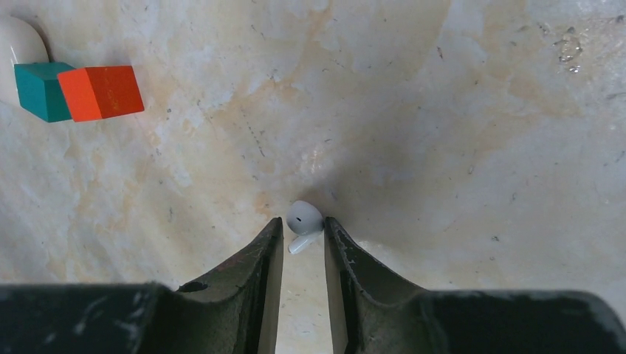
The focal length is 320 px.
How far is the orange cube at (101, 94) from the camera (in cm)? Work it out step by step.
Real size ≈ 2.4 cm
Edges: (96, 67), (105, 117)
Size in pixels = √((105 − 96)² + (117 − 67)²) = 51 px
Depth = focal length × real size ÷ size in pixels = 320 × 2.4 ÷ 51 = 15.1 cm
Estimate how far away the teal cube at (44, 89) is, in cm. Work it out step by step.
Real size ≈ 3.3 cm
Edges: (44, 63), (44, 120)
Size in pixels = 120 − 63 = 57 px
Depth = focal length × real size ÷ size in pixels = 320 × 3.3 ÷ 57 = 18.5 cm
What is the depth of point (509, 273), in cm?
12.4
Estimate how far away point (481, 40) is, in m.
0.103
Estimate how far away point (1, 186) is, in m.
0.288
